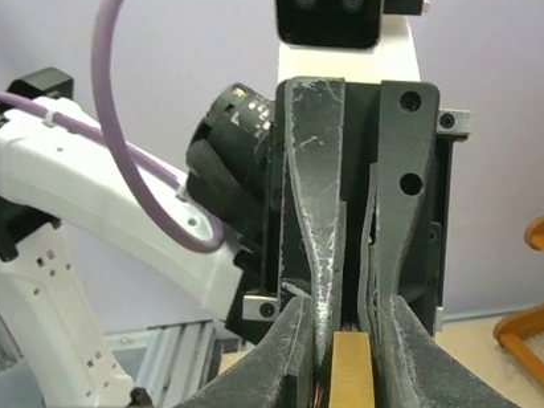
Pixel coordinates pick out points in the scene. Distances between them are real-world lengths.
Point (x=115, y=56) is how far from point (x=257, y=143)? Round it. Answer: 46 centimeters
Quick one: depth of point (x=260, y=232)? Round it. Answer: Close to 32 centimeters.
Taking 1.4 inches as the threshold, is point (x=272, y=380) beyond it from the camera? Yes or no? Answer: Yes.
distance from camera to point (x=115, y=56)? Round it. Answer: 70 centimeters.
